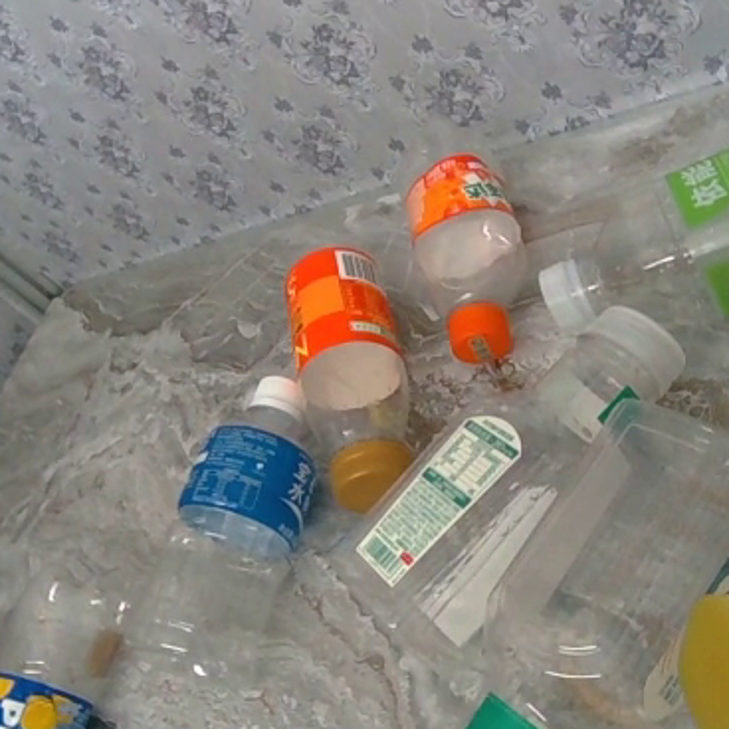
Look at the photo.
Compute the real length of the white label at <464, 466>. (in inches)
3.1

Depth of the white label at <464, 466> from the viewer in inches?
11.9

